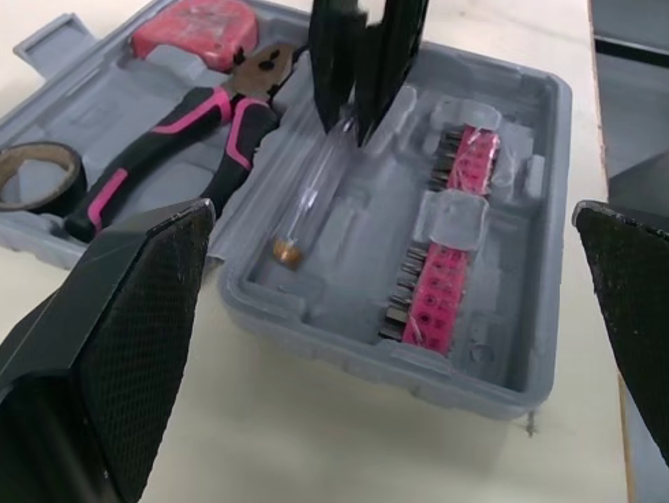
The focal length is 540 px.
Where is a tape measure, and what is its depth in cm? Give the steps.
Position in the image: (194, 29)
Edges: (146, 20), (257, 39)
Apparent size = sqrt((257 - 146)^2 + (39 - 20)^2) = 113 px
Physical size: about 6.4 cm
Depth = focal length * physical size / apparent size = 540 * 6.4 / 113 = 30.6 cm
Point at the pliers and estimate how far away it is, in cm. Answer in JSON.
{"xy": [186, 142], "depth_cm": 24.8}
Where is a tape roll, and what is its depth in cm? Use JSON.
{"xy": [30, 177], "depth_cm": 22.6}
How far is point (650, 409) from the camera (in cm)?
7.8
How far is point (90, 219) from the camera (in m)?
0.208
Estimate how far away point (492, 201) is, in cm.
23.8
